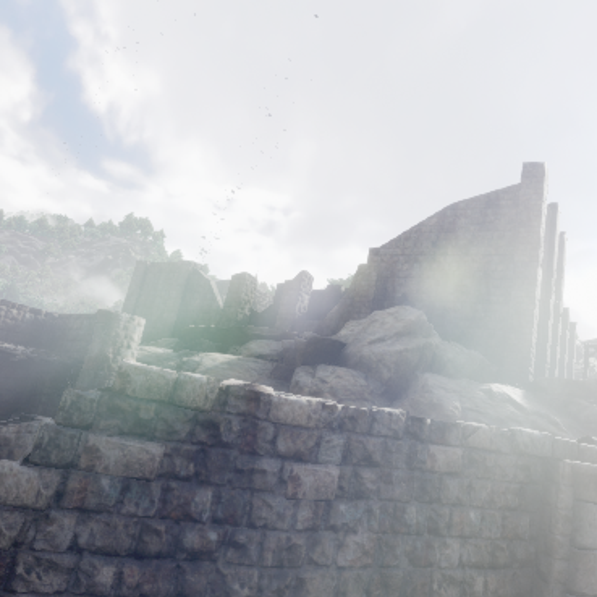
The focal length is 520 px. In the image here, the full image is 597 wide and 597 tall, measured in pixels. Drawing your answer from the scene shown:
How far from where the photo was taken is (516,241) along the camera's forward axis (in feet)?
87.5

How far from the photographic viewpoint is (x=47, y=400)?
23899 millimetres

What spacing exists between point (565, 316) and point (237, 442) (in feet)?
122

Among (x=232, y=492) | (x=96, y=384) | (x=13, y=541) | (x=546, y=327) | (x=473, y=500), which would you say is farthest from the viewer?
(x=546, y=327)

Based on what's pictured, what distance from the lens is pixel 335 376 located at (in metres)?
20.8

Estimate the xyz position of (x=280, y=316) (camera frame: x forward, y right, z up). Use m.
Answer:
(33.92, -0.85, -1.19)

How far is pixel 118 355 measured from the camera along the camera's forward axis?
22126mm

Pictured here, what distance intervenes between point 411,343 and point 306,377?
4.71 meters

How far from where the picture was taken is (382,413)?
23.7 ft

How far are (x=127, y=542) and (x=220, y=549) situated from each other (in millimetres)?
1013

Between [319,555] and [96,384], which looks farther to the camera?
[96,384]

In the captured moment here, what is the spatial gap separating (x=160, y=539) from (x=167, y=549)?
0.44 feet

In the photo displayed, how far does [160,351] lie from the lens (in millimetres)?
28741

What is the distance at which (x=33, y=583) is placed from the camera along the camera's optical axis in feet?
19.0

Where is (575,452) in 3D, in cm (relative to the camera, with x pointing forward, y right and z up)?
(817, 471, -263)

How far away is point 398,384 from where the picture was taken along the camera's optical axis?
21.3m

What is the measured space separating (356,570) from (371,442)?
160 cm

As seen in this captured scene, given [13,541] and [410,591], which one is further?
[410,591]

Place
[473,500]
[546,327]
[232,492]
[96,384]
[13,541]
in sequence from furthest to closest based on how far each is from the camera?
1. [546,327]
2. [96,384]
3. [473,500]
4. [232,492]
5. [13,541]

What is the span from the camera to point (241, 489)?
649cm

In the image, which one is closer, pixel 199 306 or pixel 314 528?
pixel 314 528

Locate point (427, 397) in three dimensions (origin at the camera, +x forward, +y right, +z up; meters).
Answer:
(19.00, 4.96, -3.75)

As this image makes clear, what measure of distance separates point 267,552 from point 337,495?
1.05 metres
